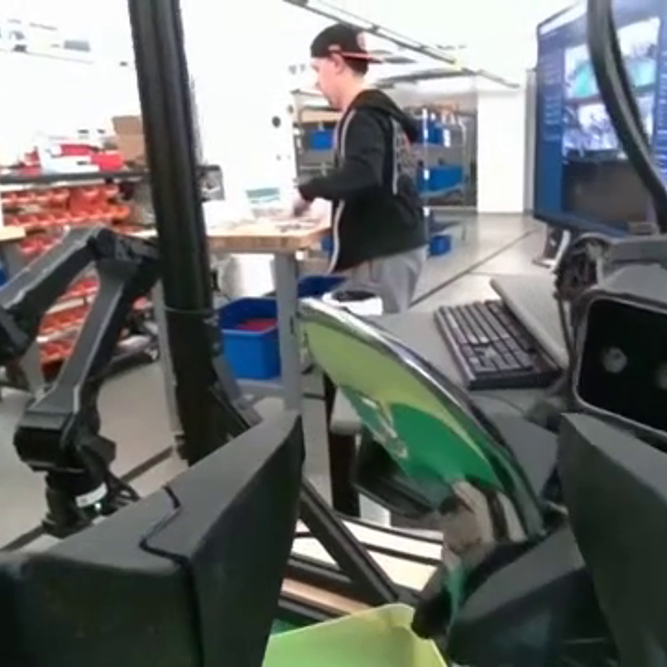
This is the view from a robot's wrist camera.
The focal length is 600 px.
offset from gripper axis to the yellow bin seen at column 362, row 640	Left by 19mm, down by 342mm
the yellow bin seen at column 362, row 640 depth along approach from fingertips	268mm
